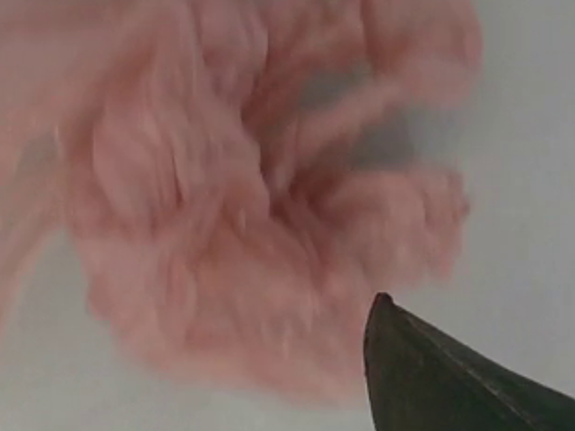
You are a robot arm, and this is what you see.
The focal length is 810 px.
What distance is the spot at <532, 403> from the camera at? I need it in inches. 4.0 inches.
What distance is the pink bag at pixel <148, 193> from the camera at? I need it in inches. 7.6 inches.
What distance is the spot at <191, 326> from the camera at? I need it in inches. 7.9 inches.
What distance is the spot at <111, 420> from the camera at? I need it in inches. 10.3 inches.
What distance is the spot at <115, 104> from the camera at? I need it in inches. 7.6 inches.
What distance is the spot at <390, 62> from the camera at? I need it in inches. 8.3 inches.
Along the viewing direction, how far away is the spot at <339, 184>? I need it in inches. Maybe 8.5 inches.
